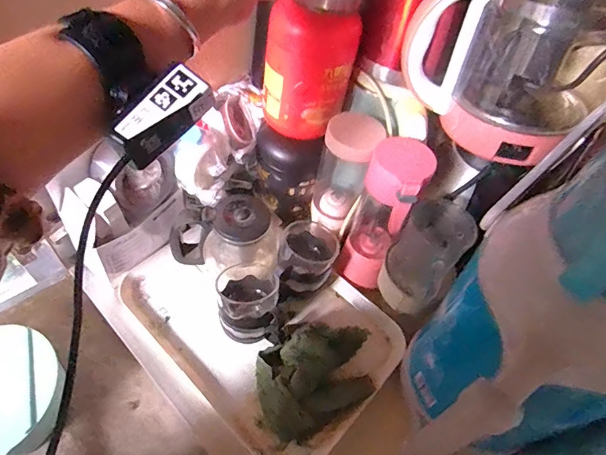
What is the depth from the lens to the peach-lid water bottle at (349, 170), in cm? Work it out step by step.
Edge pixels: (364, 113), (316, 221)
True size across the view ≈ 15.9 cm
Size in pixels = √((364 − 316)² + (221 − 113)²) = 118 px
Focal length ≈ 410 px
Depth = focal length × true size / size in pixels = 410 × 15.9 / 118 = 55.2 cm
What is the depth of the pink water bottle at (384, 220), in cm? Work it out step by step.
Edge pixels: (415, 138), (345, 279)
True size across the view ≈ 20.7 cm
Size in pixels = √((415 − 345)² + (279 − 138)²) = 157 px
Depth = focal length × true size / size in pixels = 410 × 20.7 / 157 = 54.1 cm
